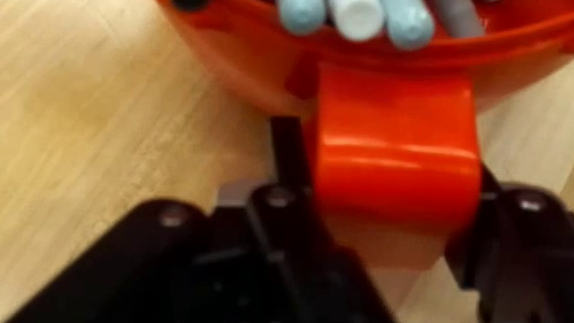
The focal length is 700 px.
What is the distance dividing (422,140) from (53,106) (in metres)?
0.135

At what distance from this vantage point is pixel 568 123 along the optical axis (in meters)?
0.247

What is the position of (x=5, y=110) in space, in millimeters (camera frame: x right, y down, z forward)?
(-90, -16, 218)

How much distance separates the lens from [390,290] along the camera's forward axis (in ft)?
0.720

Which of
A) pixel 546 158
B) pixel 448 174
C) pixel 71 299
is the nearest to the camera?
pixel 71 299

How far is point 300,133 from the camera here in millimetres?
157

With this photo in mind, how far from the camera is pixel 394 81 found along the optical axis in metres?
0.138

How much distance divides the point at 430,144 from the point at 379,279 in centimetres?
9.6

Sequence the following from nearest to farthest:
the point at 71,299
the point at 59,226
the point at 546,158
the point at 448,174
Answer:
the point at 71,299 < the point at 448,174 < the point at 59,226 < the point at 546,158

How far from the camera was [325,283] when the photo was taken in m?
0.098

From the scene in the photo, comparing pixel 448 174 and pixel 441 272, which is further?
pixel 441 272

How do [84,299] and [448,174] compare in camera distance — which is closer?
[84,299]

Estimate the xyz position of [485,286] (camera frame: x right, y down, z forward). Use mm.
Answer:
(37, 23, 139)

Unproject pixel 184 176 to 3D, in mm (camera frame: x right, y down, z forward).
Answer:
(-32, 5, 219)

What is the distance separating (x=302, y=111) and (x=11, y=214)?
0.325 feet

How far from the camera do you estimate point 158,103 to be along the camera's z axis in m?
0.227

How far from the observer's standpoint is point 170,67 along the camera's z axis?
23.2cm

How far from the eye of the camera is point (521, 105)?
24.6 cm

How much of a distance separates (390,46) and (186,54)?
11.4 cm

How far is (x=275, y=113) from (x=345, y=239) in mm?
51

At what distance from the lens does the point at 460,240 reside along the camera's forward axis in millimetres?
144

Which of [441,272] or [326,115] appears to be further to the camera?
[441,272]

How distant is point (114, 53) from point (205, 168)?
5.1 centimetres
